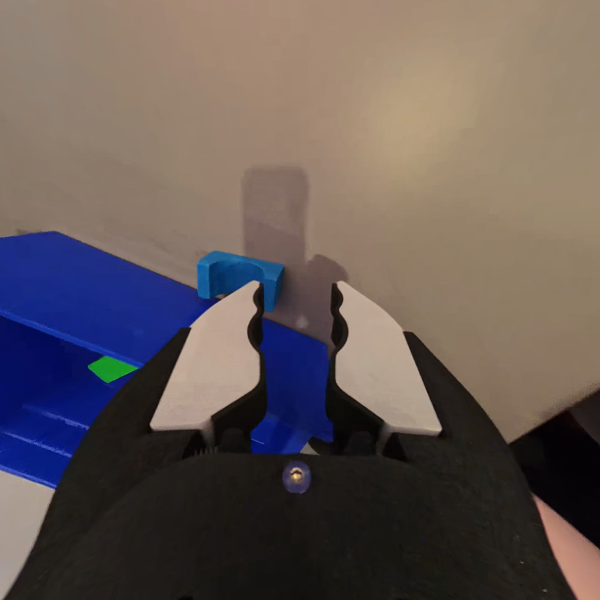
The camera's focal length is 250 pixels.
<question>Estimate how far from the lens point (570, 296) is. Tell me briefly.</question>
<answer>18.5 cm, roughly.</answer>
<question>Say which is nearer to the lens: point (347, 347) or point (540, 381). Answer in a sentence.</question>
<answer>I'd say point (347, 347).</answer>
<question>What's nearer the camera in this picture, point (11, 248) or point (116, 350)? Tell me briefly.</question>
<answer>Point (116, 350), by the look of it.</answer>
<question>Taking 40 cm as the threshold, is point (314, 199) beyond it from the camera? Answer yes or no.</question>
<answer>no</answer>
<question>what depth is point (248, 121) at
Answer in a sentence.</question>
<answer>The depth is 16.3 cm.</answer>
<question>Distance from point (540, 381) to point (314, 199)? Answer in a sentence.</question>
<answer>They're about 25.2 cm apart.</answer>
